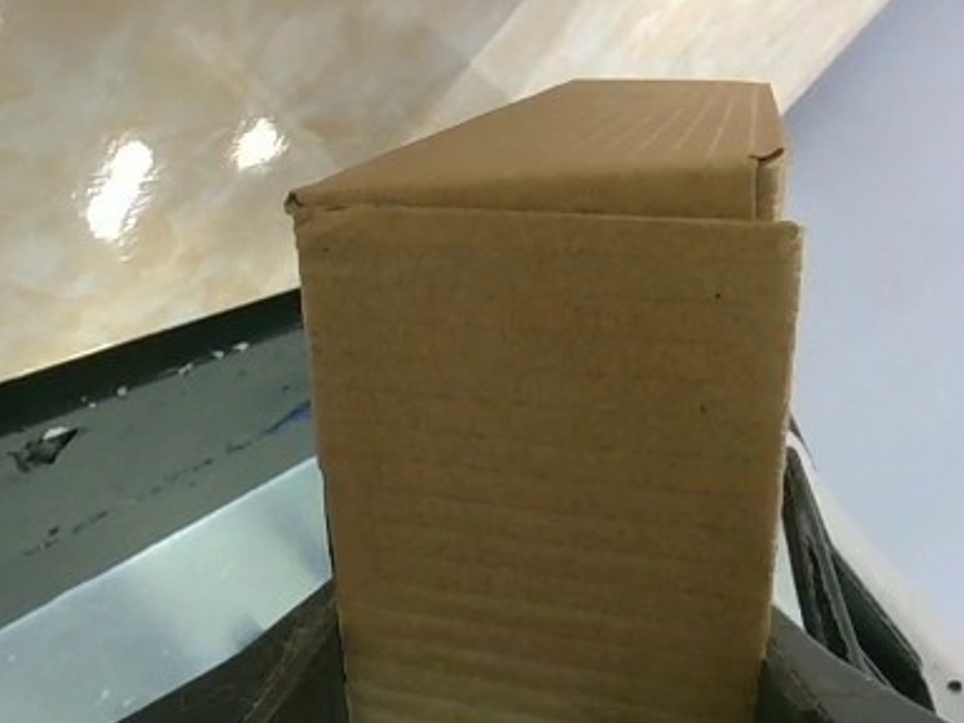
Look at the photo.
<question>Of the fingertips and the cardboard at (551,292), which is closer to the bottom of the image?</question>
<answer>the fingertips</answer>
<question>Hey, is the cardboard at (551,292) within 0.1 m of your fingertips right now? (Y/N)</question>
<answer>Y</answer>
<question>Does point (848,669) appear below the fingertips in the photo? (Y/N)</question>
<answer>Y</answer>
